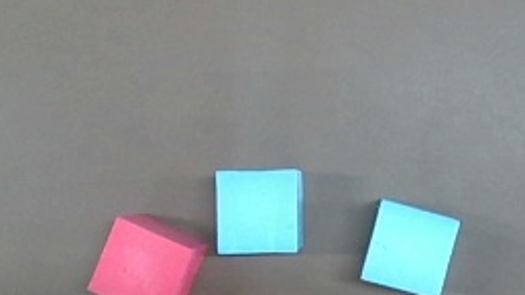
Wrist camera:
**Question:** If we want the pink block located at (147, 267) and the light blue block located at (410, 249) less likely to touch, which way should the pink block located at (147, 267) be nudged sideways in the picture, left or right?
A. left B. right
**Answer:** A

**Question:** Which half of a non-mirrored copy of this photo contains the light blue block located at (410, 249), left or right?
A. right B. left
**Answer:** A

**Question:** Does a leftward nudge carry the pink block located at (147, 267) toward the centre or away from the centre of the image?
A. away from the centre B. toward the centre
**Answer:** A

